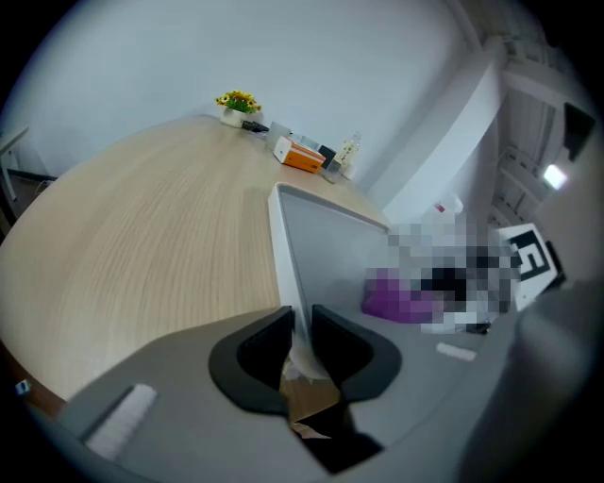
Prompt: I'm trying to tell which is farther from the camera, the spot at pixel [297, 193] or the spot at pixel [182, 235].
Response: the spot at pixel [297, 193]

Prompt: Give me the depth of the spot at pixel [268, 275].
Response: 13.8 cm

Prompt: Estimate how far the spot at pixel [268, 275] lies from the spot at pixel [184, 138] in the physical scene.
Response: 40.9 cm

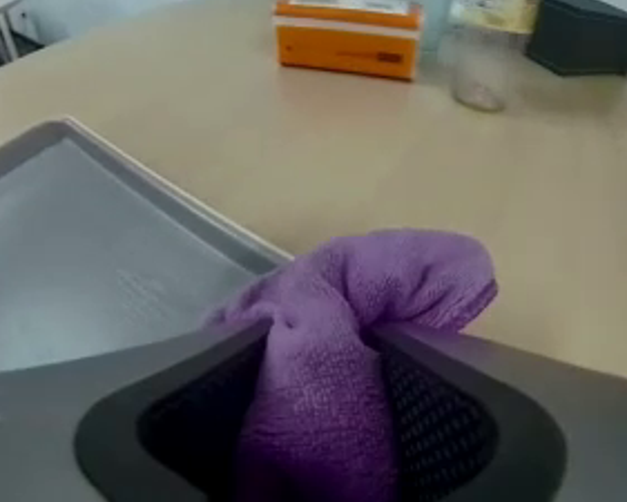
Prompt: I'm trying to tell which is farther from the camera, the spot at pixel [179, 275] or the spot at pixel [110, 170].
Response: the spot at pixel [110, 170]

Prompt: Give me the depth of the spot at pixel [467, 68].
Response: 26.6 cm

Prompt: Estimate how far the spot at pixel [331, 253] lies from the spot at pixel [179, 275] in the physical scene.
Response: 8.8 cm

